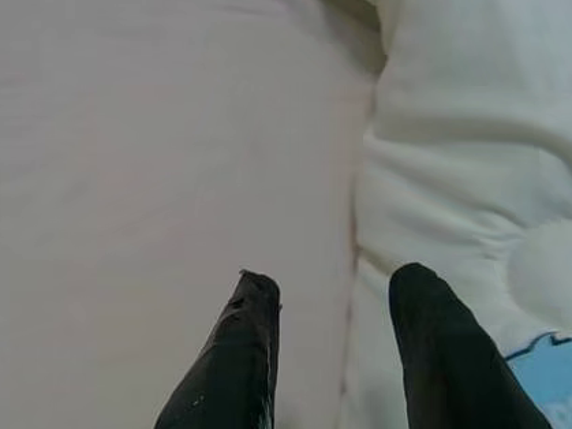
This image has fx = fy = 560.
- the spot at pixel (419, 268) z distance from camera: 10cm
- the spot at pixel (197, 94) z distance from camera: 36cm
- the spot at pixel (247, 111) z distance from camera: 34cm
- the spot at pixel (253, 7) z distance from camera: 41cm
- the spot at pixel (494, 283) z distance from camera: 18cm
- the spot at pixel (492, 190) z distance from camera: 19cm
